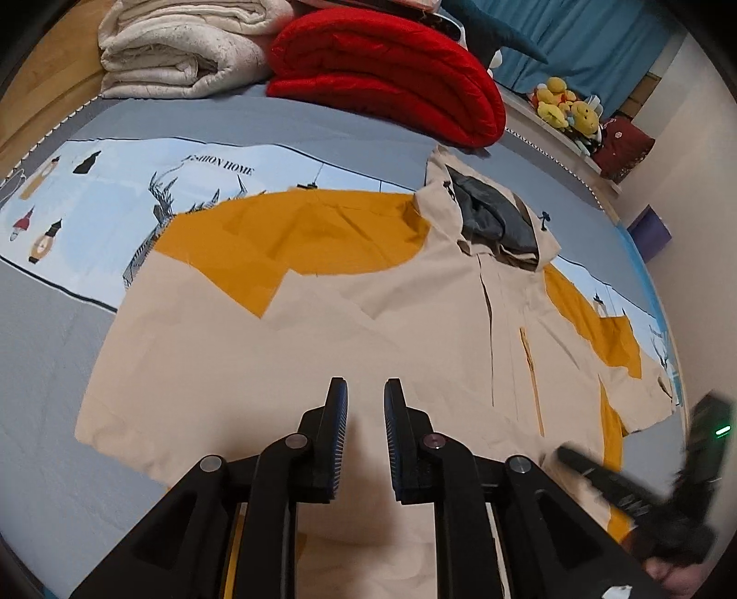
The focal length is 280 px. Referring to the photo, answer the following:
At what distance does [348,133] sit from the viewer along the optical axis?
46.0 centimetres

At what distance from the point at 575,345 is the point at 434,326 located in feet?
0.87

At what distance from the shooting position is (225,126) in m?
0.38

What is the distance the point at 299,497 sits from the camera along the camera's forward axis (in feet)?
0.22

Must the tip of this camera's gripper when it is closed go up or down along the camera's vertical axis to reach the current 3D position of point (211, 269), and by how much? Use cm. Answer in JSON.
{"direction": "up", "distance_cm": 7.2}

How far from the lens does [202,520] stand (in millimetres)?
46

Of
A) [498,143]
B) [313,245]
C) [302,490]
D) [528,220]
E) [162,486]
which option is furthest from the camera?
[498,143]

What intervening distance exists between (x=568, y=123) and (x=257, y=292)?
142.0 cm

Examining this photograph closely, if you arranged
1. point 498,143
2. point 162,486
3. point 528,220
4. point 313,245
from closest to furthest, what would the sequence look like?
point 162,486 → point 313,245 → point 528,220 → point 498,143

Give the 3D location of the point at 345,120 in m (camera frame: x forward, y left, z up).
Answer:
(0.485, 0.044, 0.395)

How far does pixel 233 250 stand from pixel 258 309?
6.8 cm

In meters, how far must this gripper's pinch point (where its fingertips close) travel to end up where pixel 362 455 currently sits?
0.10

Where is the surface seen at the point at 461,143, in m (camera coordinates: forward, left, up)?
(0.566, -0.227, 0.406)

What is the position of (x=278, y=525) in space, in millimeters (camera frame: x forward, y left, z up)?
(48, 20, -47)

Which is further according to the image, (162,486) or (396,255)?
(396,255)

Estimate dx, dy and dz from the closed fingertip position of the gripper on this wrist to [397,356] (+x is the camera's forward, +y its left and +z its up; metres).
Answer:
(0.121, -0.028, -0.003)

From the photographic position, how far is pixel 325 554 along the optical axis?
0.501ft

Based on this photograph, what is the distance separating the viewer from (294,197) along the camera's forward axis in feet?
1.05

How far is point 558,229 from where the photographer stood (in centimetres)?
54.6

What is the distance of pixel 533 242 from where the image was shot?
1.160 feet

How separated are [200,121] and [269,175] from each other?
0.25m

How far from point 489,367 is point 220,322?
0.869 feet

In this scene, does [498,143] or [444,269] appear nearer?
[444,269]

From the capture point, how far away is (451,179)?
0.43 m

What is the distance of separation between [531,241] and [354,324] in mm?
293

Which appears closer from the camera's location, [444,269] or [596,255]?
[444,269]

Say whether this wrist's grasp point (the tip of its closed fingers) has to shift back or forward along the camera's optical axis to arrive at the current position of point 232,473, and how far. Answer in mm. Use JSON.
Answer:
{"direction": "back", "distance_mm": 63}
